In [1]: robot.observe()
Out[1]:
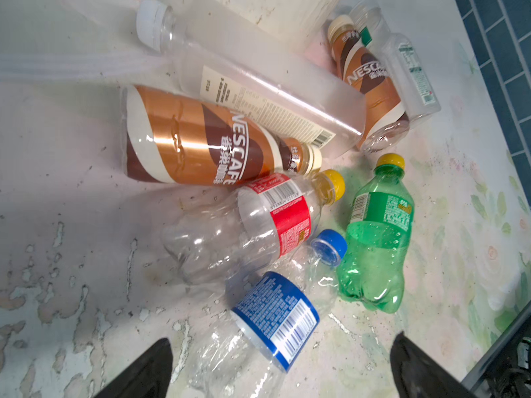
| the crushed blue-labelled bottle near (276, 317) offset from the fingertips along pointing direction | 5 cm |
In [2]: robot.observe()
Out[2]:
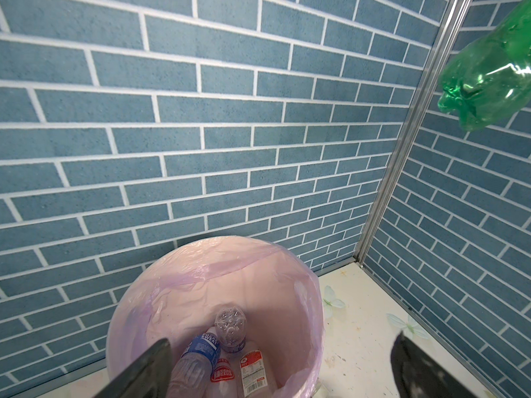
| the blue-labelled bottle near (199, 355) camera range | 40 cm |
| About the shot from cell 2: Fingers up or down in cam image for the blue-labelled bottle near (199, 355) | down |
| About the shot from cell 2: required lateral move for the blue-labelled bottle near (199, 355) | left |
